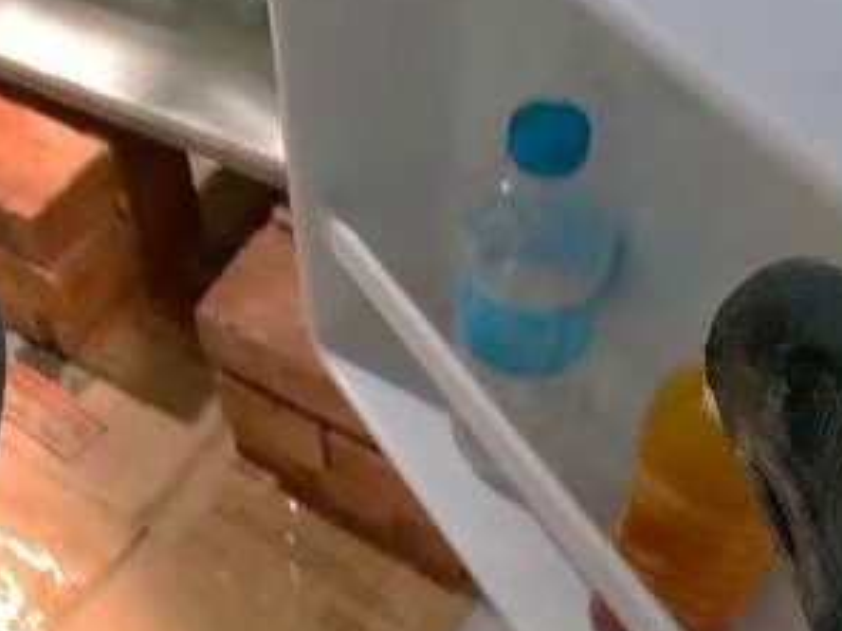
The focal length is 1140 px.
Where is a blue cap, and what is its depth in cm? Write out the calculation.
Position in the image: (553, 132)
Edges: (507, 139), (590, 139)
Span in pixels = 590 − 507 = 83 px
Physical span ≈ 2.7 cm
Depth = focal length × physical span / span in pixels = 1140 × 2.7 / 83 = 37.1 cm
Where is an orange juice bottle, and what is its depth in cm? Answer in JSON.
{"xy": [692, 535], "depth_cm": 36.2}
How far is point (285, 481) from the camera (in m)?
0.875
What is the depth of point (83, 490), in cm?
89.9
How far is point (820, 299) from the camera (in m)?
0.090
